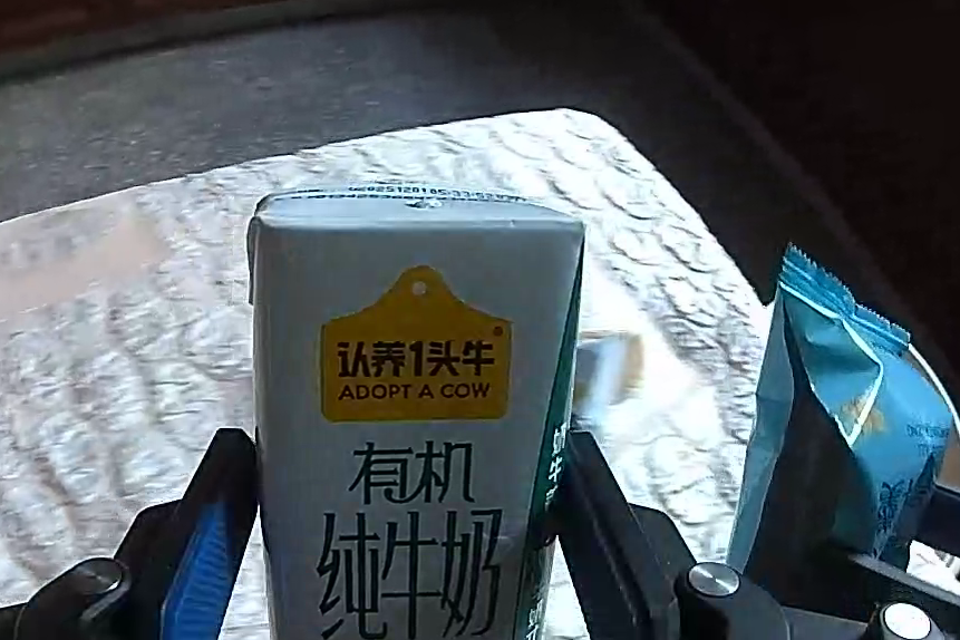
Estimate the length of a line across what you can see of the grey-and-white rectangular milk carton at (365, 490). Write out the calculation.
Real size ≈ 4.3 cm
Endpoints: (261, 495), (555, 483)
Size in the image = sqrt((555 - 261)^2 + (495 - 483)^2) = 294 px
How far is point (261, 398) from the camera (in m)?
0.09
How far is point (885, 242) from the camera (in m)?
1.12
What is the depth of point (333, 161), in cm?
37.8
